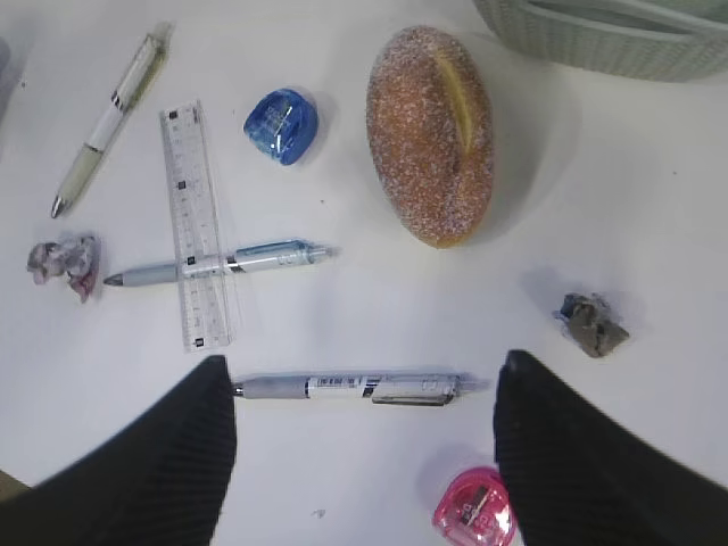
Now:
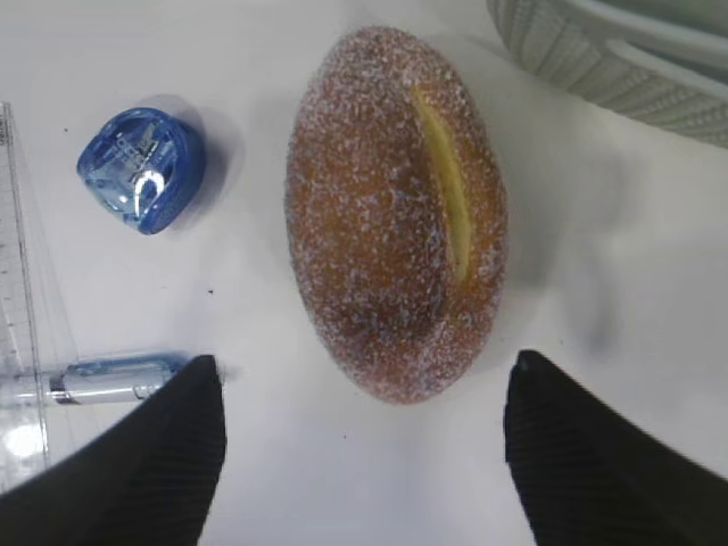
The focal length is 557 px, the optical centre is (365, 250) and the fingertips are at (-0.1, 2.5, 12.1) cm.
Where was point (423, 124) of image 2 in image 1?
[440, 67]
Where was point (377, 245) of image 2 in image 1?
[416, 128]
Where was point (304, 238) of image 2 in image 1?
[377, 132]
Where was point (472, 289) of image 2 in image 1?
[472, 154]
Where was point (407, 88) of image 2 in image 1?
[431, 51]
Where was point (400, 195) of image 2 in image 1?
[428, 101]
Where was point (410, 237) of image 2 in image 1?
[434, 123]
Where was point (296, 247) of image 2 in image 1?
[373, 139]
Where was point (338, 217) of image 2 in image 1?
[395, 116]
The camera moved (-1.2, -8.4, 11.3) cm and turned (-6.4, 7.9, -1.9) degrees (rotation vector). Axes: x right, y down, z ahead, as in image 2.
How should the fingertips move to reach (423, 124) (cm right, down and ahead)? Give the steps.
Same point in image 1: (440, 67)
Lens distortion: small
With the camera's turn undone = (440, 67) rotated by (6.4, -7.9, 1.9) degrees = (372, -1)
Disparity in y = -1 - 124 = -125 px
Pixels from centre = -1 - 250 = -251 px
Depth = (focal length * move down - pixels from centre * move ahead) / disparity = (557 * (-8.4) - (-251) * 11.3) / (-125) = (-4678.8 - (-2836.3)) / (-125) = -1842.5 / (-125) = 14.7 cm
Right of the camera = (x - centre x) * depth / focal length = (423 - 365) * 14.7 / 557 = 1.5 cm
Down from the camera = (y - centre y) * depth / focal length = (124 - 250) * 14.7 / 557 = -3.3 cm
From the fingertips = (right, down, depth) - fingertips = (1.5, -3.3, 14.7) - (-0.1, 2.5, 12.1) = (1.6, -5.8, 2.6) cm
Between the fingers? no
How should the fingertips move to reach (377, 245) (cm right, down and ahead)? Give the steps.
Same point in image 1: (416, 128)
Lens distortion: small
With the camera's turn undone = (416, 128) rotated by (6.4, -7.9, 1.9) degrees = (345, 62)
Disparity in y = 62 - 245 = -183 px
Pixels from centre = 62 - 250 = -188 px
Depth = (focal length * move down - pixels from centre * move ahead) / disparity = (557 * (-8.4) - (-188) * 11.3) / (-183) = (-4678.8 - (-2124.4)) / (-183) = -2554.4 / (-183) = 14.0 cm
Right of the camera = (x - centre x) * depth / focal length = (377 - 365) * 14.0 / 557 = 0.3 cm
Down from the camera = (y - centre y) * depth / focal length = (245 - 250) * 14.0 / 557 = -0.1 cm
From the fingertips = (right, down, depth) - fingertips = (0.3, -0.1, 14.0) - (-0.1, 2.5, 12.1) = (0.4, -2.6, 1.9) cm
Between the fingers? no
